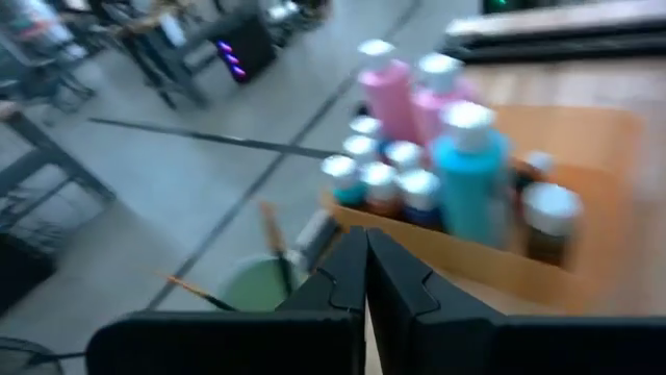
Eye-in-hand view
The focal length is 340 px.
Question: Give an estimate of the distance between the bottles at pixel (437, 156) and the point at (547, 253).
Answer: 107 millimetres

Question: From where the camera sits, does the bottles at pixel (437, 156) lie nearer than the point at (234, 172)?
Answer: Yes

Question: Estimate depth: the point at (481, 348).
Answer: About 38 millimetres.

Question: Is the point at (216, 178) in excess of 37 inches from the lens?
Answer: Yes

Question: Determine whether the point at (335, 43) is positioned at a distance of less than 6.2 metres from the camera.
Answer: Yes

